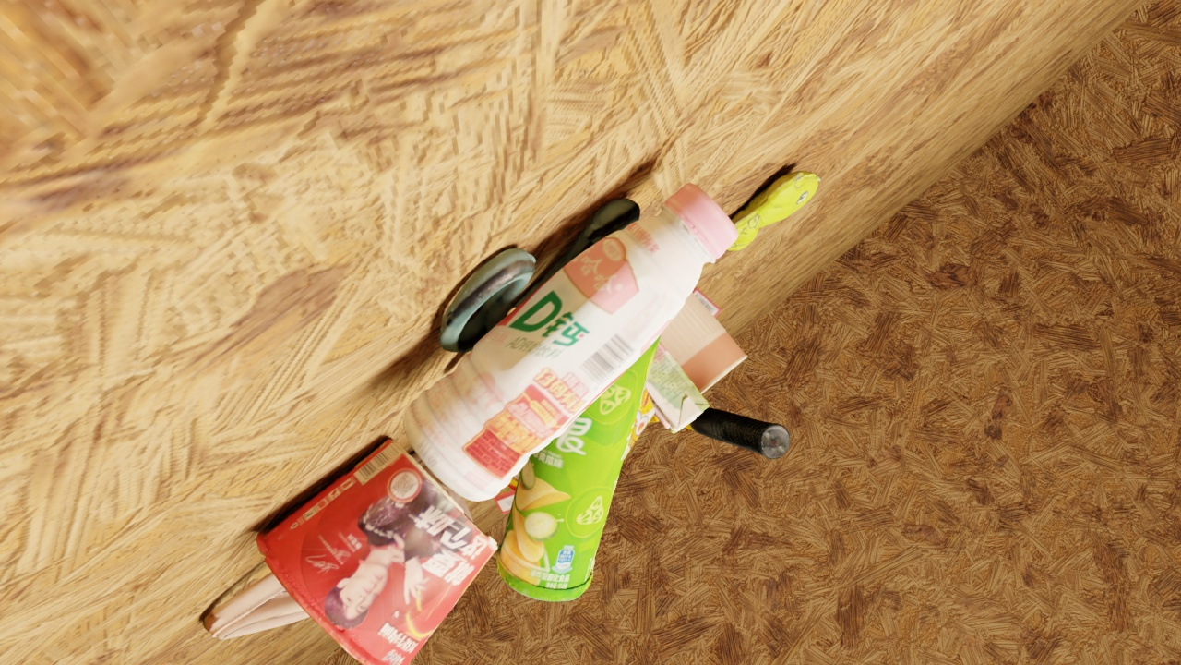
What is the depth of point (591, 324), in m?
0.413
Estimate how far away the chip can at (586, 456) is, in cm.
58.2
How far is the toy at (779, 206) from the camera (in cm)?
76.4
